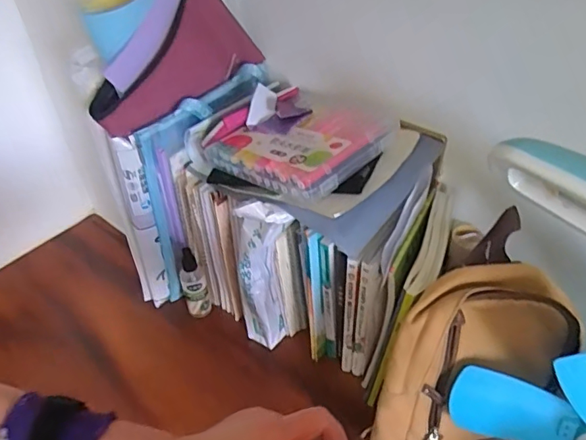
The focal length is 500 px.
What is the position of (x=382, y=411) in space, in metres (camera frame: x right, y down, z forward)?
(0.101, 0.216, 0.553)

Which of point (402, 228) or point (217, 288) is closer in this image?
point (402, 228)

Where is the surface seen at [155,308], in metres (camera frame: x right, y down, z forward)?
(-0.239, 0.154, 0.851)

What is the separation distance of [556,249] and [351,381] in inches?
13.37

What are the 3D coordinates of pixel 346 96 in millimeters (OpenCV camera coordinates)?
(72, -167, 679)

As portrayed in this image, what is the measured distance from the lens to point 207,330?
0.820 m

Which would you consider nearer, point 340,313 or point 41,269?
point 340,313

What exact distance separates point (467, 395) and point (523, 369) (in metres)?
0.065

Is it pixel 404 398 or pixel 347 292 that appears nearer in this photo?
pixel 404 398

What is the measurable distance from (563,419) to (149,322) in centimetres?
62.1

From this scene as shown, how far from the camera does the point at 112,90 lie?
0.596m

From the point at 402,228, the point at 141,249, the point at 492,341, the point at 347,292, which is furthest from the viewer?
the point at 141,249

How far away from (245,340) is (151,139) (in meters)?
0.351

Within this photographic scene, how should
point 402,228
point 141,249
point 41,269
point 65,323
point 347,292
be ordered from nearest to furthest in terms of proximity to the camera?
point 402,228, point 347,292, point 141,249, point 65,323, point 41,269

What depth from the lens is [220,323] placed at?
825 mm

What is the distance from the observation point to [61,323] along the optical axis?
33.42 inches

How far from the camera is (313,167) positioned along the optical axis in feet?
1.834

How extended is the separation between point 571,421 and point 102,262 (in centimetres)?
81.0

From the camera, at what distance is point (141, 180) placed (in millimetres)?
670

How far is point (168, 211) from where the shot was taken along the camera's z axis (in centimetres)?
73.4

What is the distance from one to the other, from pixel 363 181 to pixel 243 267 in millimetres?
199

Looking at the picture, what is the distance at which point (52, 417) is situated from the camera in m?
0.355

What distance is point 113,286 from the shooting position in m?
0.904
